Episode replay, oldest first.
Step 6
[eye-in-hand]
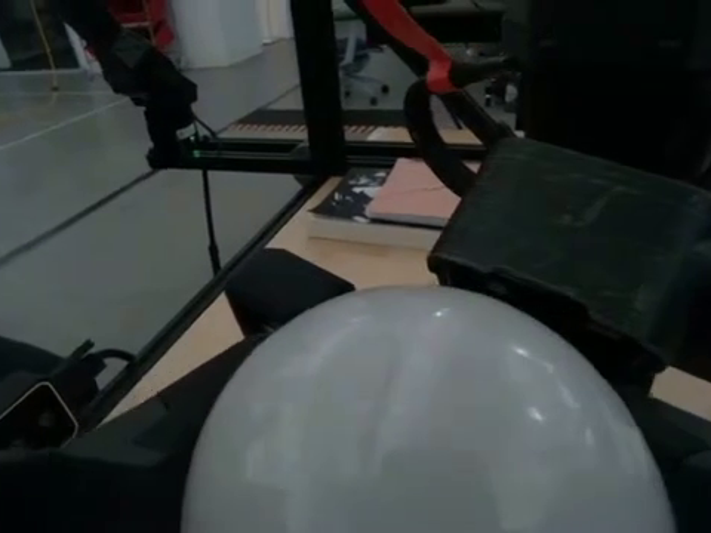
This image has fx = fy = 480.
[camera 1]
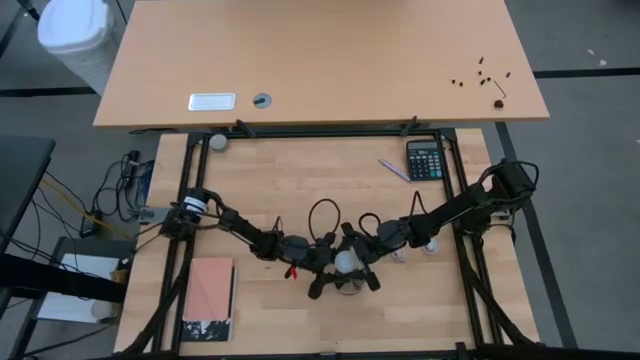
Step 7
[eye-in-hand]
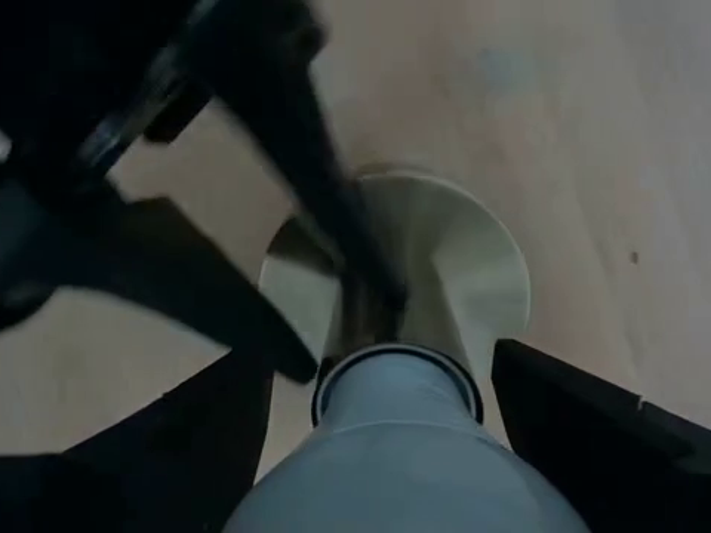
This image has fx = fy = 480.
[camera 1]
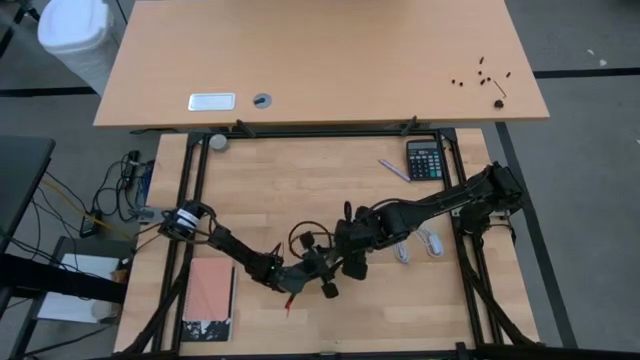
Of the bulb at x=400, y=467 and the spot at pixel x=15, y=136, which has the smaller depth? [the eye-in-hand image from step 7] The bulb at x=400, y=467
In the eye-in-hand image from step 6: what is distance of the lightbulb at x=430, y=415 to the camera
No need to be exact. 6 cm
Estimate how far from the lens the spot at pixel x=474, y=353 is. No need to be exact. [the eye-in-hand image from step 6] 7 cm
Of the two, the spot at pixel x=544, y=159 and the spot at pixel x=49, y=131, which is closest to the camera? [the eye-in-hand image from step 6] The spot at pixel x=544, y=159
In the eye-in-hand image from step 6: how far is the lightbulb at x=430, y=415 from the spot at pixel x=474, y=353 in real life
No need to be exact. 1 cm
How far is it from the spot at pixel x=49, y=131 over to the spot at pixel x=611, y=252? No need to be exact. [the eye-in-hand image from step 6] 424 cm
